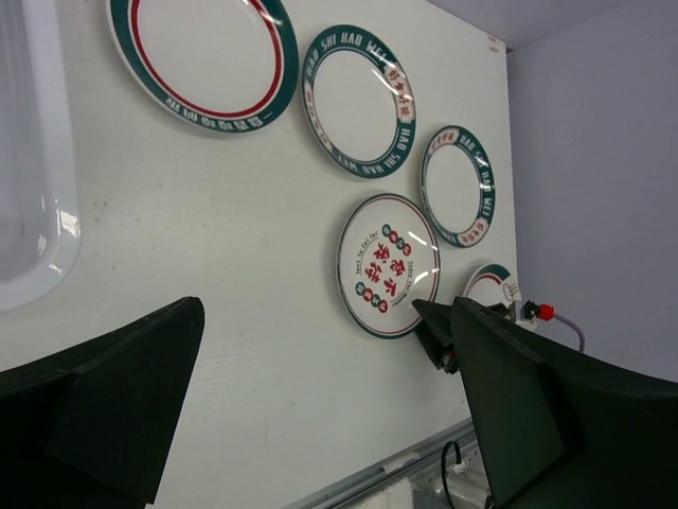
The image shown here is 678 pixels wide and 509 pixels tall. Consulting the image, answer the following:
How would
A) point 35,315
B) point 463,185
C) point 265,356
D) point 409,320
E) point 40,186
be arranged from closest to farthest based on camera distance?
point 40,186, point 35,315, point 265,356, point 409,320, point 463,185

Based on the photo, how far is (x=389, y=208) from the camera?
0.59 meters

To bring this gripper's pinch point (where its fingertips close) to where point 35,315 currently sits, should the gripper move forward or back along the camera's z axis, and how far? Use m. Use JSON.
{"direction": "forward", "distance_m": 0.184}

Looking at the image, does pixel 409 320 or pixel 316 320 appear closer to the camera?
pixel 316 320

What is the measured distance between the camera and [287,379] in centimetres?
48.1

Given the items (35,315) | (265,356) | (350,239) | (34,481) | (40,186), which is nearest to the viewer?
(34,481)

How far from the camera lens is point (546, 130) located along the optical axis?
81.2 cm

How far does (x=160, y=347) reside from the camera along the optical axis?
0.382ft

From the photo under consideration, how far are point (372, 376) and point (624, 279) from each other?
0.50 meters

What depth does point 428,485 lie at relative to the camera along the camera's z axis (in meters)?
0.61

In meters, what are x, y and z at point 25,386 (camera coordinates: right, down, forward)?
(-0.055, 0.022, 0.071)

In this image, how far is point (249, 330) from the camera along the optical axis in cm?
45.3

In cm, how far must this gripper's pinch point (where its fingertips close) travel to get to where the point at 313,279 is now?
35.8

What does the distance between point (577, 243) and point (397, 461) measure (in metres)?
0.52

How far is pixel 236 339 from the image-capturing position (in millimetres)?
443

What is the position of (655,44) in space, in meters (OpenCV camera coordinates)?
(0.516, -0.355, 0.674)

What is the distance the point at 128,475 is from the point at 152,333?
35 millimetres

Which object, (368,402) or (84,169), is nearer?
(84,169)

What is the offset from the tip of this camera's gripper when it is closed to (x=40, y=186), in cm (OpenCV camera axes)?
(-15.8, -5.7, 7.3)

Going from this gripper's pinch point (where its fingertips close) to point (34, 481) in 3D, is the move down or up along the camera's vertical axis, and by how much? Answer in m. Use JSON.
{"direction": "down", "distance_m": 0.022}

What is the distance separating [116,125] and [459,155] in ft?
1.70

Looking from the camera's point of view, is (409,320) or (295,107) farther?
(409,320)

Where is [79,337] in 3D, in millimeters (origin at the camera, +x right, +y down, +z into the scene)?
(-226, 67, 353)

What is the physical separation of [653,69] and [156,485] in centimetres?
88.4

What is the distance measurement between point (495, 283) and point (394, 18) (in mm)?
471

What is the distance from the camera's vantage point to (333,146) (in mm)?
520

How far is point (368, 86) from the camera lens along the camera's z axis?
0.57m
